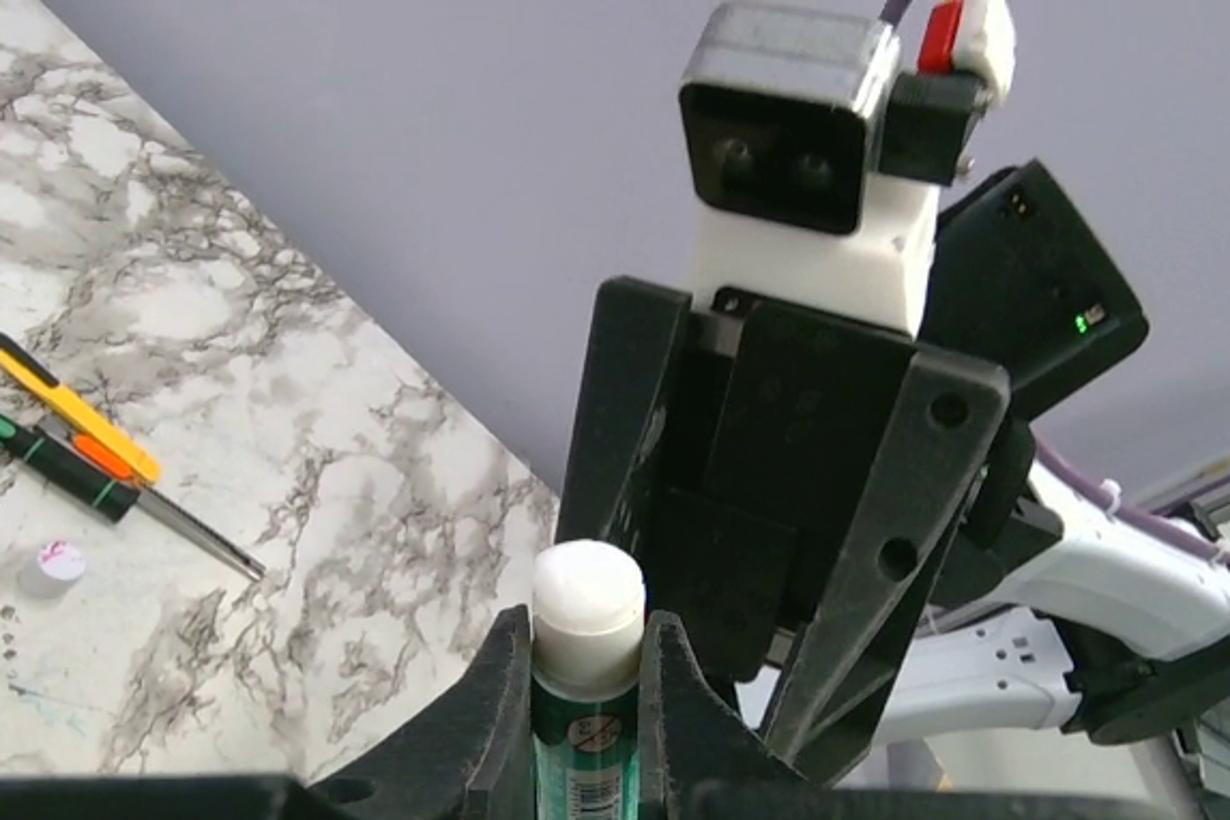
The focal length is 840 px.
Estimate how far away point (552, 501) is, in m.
0.75
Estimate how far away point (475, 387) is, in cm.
73.2
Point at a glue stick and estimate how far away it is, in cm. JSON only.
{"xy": [587, 580], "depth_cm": 12.4}
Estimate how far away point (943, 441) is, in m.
0.17
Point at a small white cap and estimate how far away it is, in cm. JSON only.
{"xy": [56, 567], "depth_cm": 36.8}
